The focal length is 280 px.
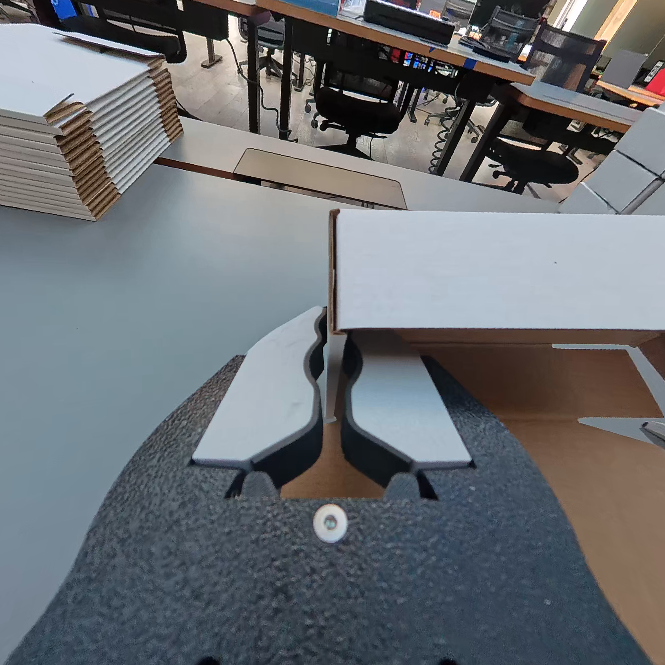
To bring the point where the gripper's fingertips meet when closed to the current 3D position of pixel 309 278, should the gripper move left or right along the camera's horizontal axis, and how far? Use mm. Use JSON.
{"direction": "left", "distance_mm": 23}

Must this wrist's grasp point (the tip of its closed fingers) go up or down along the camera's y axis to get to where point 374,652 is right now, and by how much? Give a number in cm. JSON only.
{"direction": "down", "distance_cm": 5.3}

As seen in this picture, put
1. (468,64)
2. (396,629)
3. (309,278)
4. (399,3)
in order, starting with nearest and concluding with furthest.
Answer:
(396,629) < (309,278) < (468,64) < (399,3)

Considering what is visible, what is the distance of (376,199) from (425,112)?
14.575 feet

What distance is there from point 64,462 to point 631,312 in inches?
10.08

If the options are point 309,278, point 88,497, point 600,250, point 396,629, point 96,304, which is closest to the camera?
point 396,629

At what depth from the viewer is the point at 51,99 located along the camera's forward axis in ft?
0.73

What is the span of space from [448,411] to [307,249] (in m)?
0.27

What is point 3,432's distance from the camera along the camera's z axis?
15.6 cm

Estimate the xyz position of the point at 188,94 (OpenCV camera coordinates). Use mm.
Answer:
(-1290, -2140, 2508)

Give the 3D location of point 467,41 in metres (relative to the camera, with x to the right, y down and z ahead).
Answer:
(0.710, -1.530, 1.465)

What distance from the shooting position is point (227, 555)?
45 mm

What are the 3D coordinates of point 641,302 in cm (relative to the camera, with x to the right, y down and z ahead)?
(8.9, -0.9, 8.0)

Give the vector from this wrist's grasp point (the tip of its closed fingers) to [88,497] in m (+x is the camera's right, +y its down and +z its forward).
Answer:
(-0.128, 0.098, 0.003)

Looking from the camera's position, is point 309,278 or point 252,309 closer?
point 252,309

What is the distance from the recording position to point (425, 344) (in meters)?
0.18

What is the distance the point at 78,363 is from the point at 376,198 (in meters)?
0.40

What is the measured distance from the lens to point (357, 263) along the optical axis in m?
0.09

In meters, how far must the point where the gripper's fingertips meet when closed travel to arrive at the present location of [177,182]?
0.33

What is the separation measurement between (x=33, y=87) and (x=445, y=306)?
14.53 inches

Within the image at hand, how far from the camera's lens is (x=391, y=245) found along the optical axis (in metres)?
0.09

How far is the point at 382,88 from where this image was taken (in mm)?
1828

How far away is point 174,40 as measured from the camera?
1.65 m

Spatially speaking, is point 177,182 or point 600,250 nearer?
point 600,250

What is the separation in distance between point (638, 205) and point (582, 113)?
1.36 m

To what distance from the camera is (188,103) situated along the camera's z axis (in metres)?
2.37

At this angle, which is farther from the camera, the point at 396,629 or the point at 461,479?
the point at 461,479
